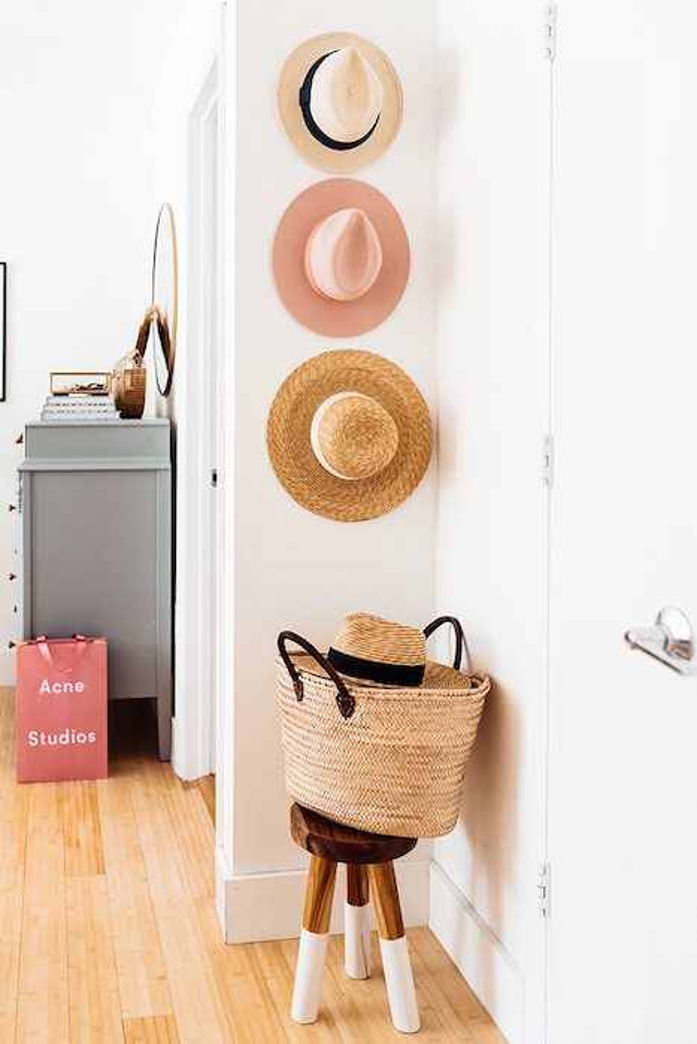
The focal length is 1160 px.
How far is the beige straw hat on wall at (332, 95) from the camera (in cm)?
255.3
